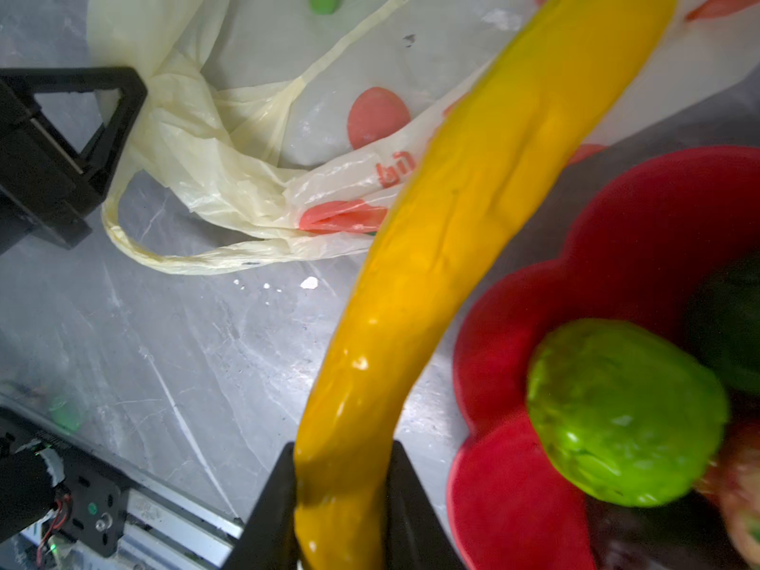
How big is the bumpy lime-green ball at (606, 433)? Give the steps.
Actual size ≈ 7.0 cm
Edge pixels: (576, 485), (662, 338)
Size in the image = sqrt((662 - 576)^2 + (485 - 338)^2) = 170 px
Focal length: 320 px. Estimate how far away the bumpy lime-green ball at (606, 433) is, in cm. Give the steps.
Distance from the camera = focal length * actual size / size in the image = 320 * 7.0 / 170 = 13.2 cm
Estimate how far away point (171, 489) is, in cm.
28.4
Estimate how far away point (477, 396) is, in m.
0.159
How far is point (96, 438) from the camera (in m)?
0.313
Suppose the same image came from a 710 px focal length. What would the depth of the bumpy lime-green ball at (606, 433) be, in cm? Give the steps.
Distance from the camera = focal length * actual size / size in the image = 710 * 7.0 / 170 = 29.2 cm
